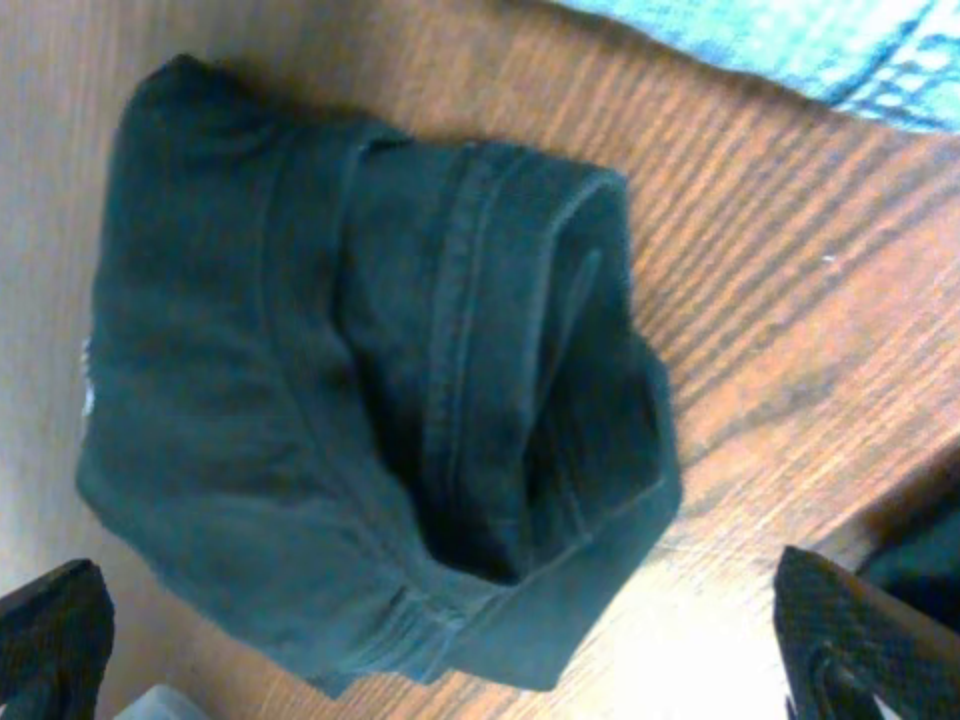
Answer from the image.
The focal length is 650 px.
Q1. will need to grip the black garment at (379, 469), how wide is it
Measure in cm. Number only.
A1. 15.0

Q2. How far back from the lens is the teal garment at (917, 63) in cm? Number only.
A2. 7.9

